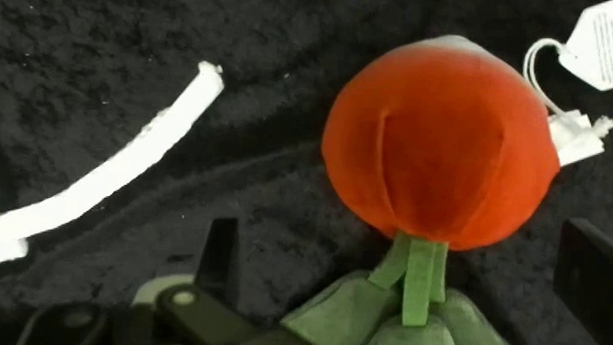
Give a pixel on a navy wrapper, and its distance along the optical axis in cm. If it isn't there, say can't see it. can't see it
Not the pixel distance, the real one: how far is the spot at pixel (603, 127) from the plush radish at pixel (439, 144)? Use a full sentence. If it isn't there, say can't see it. The distance separating the spot at pixel (603, 127) and the plush radish at pixel (439, 144) is roughly 10.0cm.
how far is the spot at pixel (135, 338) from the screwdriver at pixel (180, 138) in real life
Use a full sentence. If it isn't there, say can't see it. can't see it
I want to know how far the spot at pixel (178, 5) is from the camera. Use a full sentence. In camera coordinates, the spot at pixel (178, 5) has a depth of 24.4cm.
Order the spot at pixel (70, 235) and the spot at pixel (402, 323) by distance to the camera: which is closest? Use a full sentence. Of the spot at pixel (70, 235) and the spot at pixel (402, 323), the one in front from the camera's view is the spot at pixel (402, 323).
